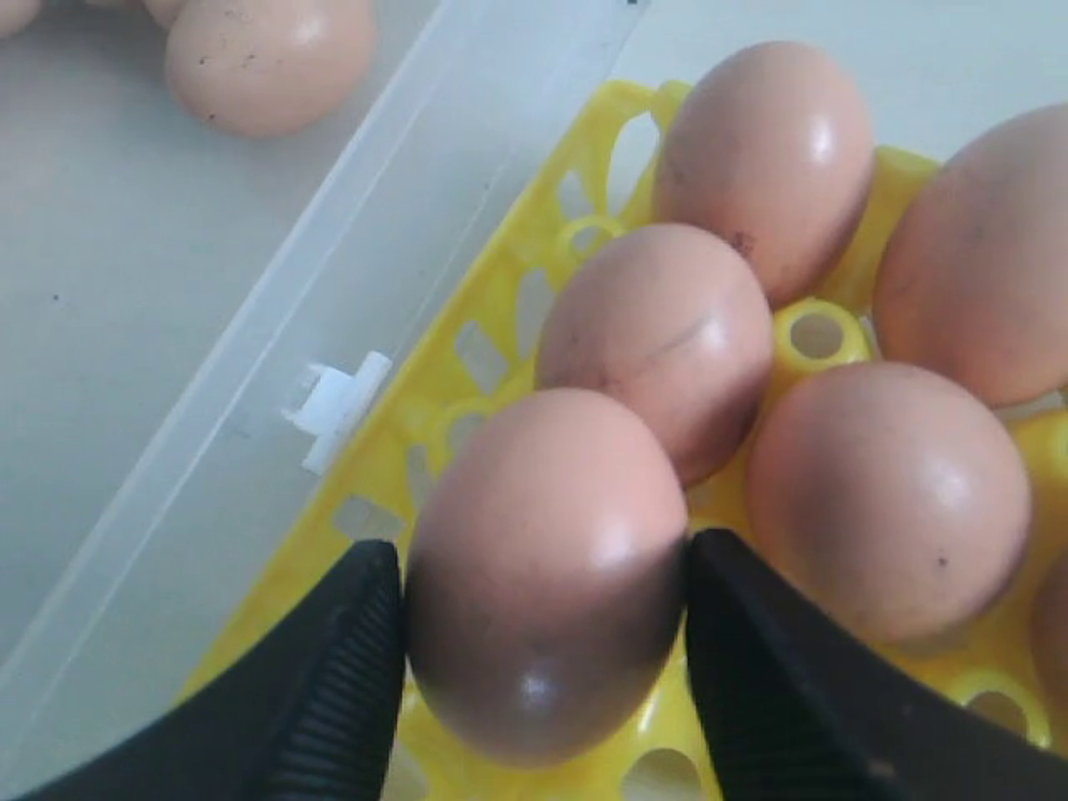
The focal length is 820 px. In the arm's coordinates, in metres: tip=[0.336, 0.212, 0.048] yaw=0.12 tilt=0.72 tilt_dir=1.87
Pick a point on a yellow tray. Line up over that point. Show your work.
Yellow tray: at (439, 439)
Going straight down, the gripper lands at: (542, 599)
Gap right in the picture ≈ -0.023 m
Gap up in the picture ≈ 0.031 m
Picture right, in the arm's axes = (cos(yaw), sin(yaw)) = (cos(0.12), sin(0.12)) = (0.993, 0.120)
Picture up, in the arm's axes = (-sin(yaw), cos(yaw)) = (-0.120, 0.993)
Move = gap right × picture right + gap up × picture up = -0.023 × (0.993, 0.120) + 0.031 × (-0.120, 0.993) = (-0.027, 0.028) m
Target = tip + move = (0.336, 0.212) + (-0.027, 0.028) = (0.309, 0.240) m
Length of the move = √((-0.027)² + 0.028²) = 0.039 m
Lined up already (within 0.02 m)? 0.039 ≥ 0.02, so no
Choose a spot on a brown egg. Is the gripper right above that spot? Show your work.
Brown egg: at (546, 501)
Going straight down, the gripper lands at: (542, 599)
Gap right in the picture ≈ 0.002 m
Gap up in the picture ≈ 0.011 m
Picture right, in the arm's axes = (cos(yaw), sin(yaw)) = (cos(0.12), sin(0.12)) = (0.993, 0.120)
Picture up, in the arm's axes = (-sin(yaw), cos(yaw)) = (-0.120, 0.993)
Move = gap right × picture right + gap up × picture up = 0.002 × (0.993, 0.120) + 0.011 × (-0.120, 0.993) = (0.001, 0.011) m
Target = tip + move = (0.336, 0.212) + (0.001, 0.011) = (0.337, 0.223) m
Length of the move = √(0.001² + 0.011²) = 0.011 m
Lined up (within 0.02 m)? 0.011 < 0.02, so yes
